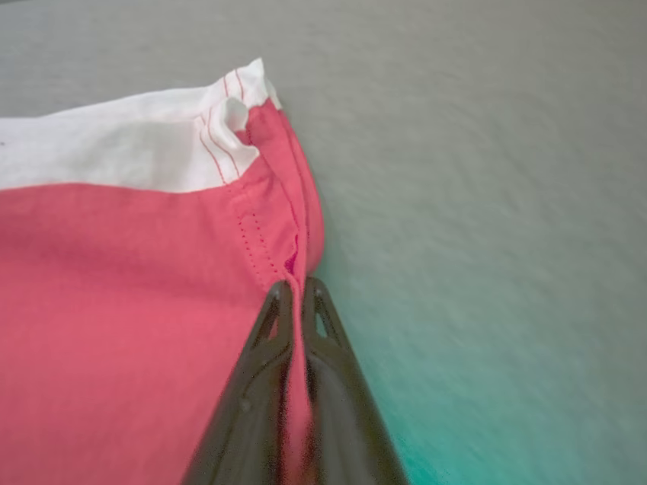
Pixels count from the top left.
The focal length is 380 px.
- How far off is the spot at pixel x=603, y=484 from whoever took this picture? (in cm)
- 10.1 centimeters
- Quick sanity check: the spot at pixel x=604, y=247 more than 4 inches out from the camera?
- Yes
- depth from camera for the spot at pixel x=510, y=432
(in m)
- 0.105 meters
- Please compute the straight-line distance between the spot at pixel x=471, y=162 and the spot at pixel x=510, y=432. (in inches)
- 3.7 inches
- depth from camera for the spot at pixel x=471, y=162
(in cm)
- 15.0 centimeters
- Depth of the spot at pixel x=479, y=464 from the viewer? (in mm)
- 101 millimeters
